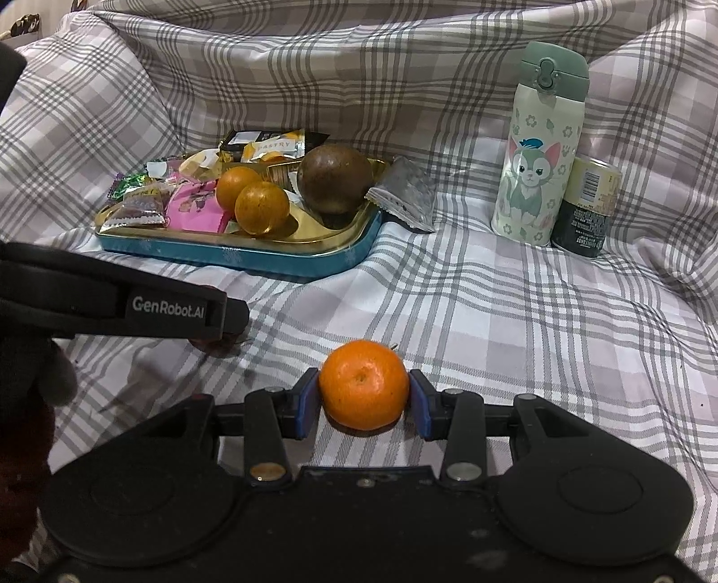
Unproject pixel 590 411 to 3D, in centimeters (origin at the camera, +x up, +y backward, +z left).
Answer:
(-6.7, -15.1, -12.6)

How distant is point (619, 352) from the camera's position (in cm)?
18.2

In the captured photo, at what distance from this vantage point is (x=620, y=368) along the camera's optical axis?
0.172 meters

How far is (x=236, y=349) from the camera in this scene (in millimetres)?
184

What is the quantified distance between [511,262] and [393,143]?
20.1cm

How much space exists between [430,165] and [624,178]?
218mm

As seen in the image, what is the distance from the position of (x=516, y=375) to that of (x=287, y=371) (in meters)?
0.129

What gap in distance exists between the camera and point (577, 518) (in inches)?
1.50

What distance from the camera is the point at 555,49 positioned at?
17.6 centimetres

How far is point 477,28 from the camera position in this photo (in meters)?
0.218

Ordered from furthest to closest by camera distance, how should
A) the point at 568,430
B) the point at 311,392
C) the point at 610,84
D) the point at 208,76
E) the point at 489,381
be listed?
the point at 208,76 → the point at 610,84 → the point at 489,381 → the point at 311,392 → the point at 568,430

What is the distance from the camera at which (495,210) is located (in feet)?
1.014

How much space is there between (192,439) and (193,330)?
0.215ft

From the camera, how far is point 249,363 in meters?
0.179

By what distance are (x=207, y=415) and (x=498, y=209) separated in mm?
302

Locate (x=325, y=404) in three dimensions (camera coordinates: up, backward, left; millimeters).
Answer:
(-44, -128, 17)

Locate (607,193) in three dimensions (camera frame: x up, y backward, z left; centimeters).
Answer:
(9.2, -24.0, -22.0)

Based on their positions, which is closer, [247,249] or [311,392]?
[311,392]

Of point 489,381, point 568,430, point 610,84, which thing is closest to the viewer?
point 568,430

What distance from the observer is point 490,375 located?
17.6cm

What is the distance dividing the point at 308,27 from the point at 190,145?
23.6cm

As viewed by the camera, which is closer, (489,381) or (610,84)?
(489,381)

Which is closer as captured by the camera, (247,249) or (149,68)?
(247,249)
